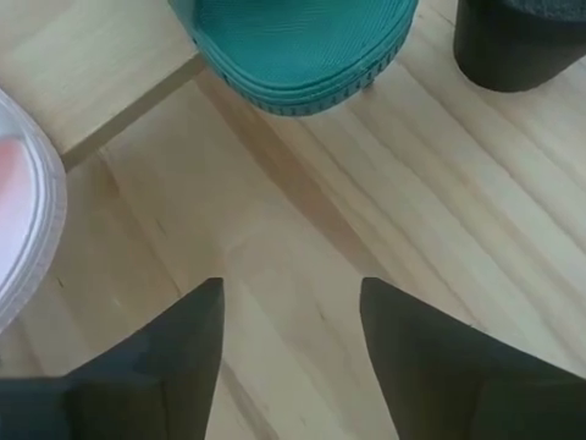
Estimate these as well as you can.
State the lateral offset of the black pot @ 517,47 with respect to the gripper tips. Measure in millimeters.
151 right
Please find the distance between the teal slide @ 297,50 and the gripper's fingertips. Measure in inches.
3.8
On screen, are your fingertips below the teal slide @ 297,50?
yes
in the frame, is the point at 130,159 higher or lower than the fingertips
higher
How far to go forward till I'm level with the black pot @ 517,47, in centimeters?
17.4
